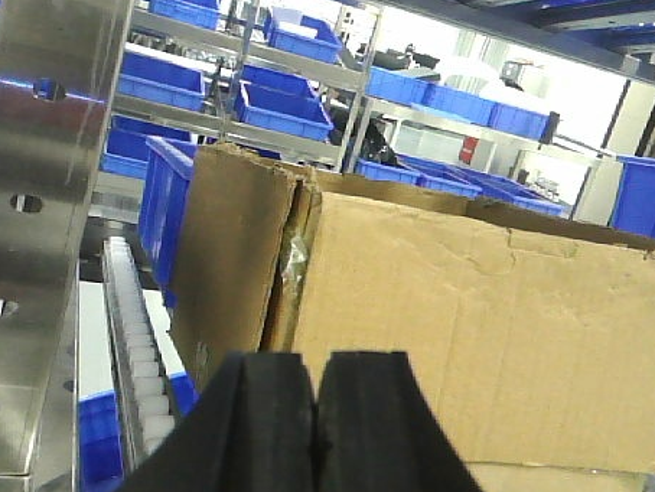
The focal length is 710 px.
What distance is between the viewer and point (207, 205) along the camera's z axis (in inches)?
22.81

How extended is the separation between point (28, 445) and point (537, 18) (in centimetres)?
87.4

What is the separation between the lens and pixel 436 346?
0.449 meters

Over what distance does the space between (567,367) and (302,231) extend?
207 millimetres

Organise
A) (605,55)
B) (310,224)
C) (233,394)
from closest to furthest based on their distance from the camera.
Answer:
(233,394) → (310,224) → (605,55)

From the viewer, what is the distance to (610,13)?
0.917 meters

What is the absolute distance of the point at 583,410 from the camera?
1.668 feet

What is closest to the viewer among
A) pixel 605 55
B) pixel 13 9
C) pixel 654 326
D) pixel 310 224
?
pixel 13 9

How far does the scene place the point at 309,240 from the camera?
1.303 feet

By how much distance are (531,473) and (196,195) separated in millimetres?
344

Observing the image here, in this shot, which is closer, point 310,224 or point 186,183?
point 310,224

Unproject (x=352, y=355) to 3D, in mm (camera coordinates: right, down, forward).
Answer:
(4, 16, 108)

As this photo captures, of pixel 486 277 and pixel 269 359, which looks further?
pixel 486 277

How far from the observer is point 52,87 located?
278mm

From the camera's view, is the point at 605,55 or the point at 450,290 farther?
the point at 605,55

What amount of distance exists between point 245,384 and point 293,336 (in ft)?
0.989

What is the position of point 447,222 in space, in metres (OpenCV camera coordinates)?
(0.073, -0.014, 0.435)

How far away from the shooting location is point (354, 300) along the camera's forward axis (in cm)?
40.9

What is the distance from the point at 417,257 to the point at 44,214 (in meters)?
0.213

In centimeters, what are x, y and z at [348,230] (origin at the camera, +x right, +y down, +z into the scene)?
(1.2, -0.9, 40.1)

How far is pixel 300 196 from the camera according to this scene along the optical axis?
412 millimetres

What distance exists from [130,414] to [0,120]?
0.268 meters

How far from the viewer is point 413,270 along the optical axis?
0.420 m
